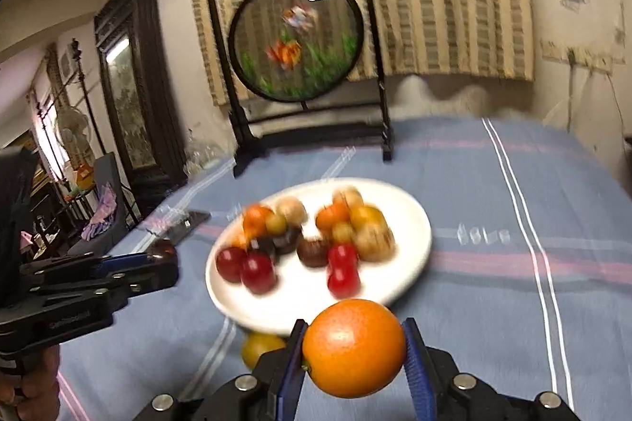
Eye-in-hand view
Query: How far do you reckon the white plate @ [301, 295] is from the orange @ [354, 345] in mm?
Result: 207
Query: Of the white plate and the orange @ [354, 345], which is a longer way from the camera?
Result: white plate
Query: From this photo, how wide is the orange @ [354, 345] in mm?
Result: 37
